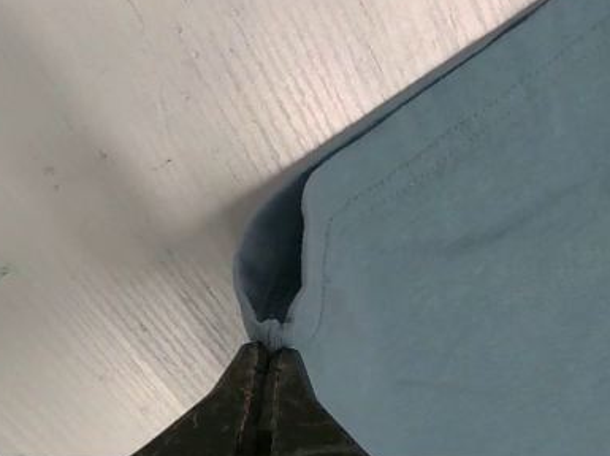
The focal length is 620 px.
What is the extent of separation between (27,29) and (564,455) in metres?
0.255

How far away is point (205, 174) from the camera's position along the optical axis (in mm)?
193

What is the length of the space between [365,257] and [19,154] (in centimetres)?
11.3

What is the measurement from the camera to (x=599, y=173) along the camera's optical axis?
0.732ft

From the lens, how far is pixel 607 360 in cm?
24.7

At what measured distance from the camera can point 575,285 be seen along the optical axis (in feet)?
0.773

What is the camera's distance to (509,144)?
0.697 feet

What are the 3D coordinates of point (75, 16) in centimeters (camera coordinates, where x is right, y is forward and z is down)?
(-6.3, 17.5, -5.8)

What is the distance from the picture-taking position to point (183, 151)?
19.0 cm

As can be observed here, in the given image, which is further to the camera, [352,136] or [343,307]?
[343,307]

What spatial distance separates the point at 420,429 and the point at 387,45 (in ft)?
0.476

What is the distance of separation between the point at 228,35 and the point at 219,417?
12.4cm

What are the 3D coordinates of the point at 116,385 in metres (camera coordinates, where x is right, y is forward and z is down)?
(-0.064, 0.204, 0.053)

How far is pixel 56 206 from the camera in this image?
18.6 cm

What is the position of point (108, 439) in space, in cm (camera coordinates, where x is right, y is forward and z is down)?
(-6.8, 20.8, 7.3)

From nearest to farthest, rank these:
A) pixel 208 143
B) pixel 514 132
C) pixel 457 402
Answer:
pixel 208 143, pixel 514 132, pixel 457 402

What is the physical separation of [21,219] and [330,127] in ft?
0.320

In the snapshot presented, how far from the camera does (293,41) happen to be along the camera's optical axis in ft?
0.622

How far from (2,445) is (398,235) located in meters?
0.152

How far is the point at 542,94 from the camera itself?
21.1 cm

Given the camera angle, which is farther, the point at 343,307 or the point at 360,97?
the point at 343,307

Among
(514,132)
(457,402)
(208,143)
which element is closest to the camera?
(208,143)
